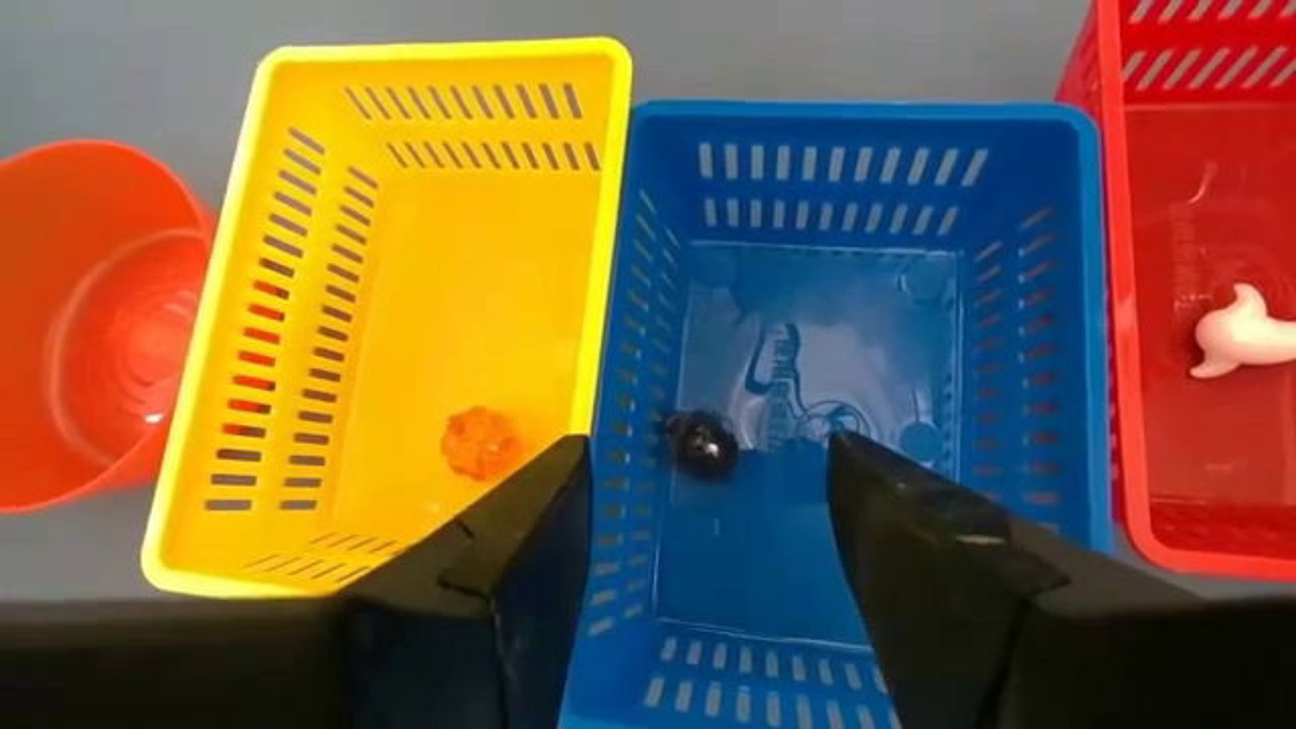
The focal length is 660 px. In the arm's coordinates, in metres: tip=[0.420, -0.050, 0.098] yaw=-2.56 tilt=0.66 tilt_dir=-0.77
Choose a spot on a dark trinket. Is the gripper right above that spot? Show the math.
Dark trinket: pixel (707, 440)
Where the gripper would land: (729, 512)
Offset right in the picture: about -0.005 m
Offset up in the picture: about 0.019 m
Picture right, in the arm's axes = (cos(yaw), sin(yaw)) = (cos(-2.56), sin(-2.56)) = (-0.836, -0.549)
Picture up, in the arm's axes = (-sin(yaw), cos(yaw)) = (0.549, -0.836)
Move = offset right * picture right + offset up * picture up = -0.005 * (-0.836, -0.549) + 0.019 * (0.549, -0.836) = (0.015, -0.013) m
Goal = tip + move = (0.420, -0.050) + (0.015, -0.013) = (0.435, -0.063) m
Length of the move = sqrt(0.015^2 + (-0.013)^2) = 0.01985 m
Lined up (within 0.02 m)? 0.01985 < 0.02, so yes
